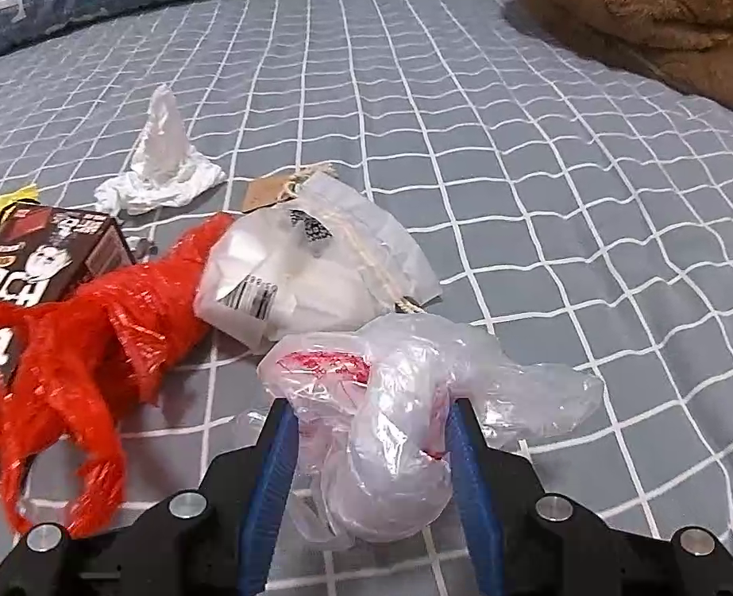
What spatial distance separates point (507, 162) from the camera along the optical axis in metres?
0.33

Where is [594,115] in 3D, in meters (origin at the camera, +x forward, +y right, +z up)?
(0.379, 0.201, 0.161)

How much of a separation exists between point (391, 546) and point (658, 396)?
14.9cm

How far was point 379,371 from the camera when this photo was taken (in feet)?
0.38

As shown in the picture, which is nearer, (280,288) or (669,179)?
(280,288)

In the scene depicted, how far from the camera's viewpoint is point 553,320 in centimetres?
24.6

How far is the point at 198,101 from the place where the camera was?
0.43 meters

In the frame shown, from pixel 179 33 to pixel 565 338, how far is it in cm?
65.0

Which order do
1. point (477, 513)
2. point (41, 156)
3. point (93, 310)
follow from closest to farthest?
point (477, 513) < point (93, 310) < point (41, 156)

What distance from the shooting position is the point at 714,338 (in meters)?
0.22

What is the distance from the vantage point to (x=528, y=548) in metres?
0.07

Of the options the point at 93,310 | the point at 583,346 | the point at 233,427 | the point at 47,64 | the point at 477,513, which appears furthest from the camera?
the point at 47,64

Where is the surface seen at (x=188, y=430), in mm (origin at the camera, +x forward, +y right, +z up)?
(206, -80, -60)

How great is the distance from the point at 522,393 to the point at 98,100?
542mm

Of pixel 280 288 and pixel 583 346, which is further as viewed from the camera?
pixel 583 346

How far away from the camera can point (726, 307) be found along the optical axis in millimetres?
237

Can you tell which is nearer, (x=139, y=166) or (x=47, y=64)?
(x=139, y=166)

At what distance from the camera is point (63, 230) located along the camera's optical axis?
0.23 meters

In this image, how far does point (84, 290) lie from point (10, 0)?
85.4 cm

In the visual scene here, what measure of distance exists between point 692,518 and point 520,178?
0.793 feet

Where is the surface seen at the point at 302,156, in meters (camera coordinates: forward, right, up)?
(0.341, -0.047, 0.102)

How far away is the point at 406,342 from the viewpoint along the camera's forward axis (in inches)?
4.81

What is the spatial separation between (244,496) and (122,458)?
0.240 feet
